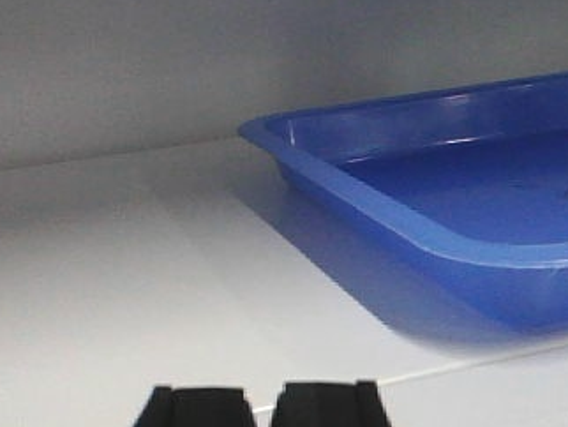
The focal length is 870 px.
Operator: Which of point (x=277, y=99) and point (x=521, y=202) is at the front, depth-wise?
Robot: point (x=521, y=202)
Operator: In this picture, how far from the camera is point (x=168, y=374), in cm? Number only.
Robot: 26.3
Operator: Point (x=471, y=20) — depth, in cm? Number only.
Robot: 62.8
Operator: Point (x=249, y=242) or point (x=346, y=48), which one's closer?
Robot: point (x=249, y=242)
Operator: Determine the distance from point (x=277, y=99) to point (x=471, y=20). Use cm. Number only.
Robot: 15.3
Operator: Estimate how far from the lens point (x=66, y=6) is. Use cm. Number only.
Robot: 53.8
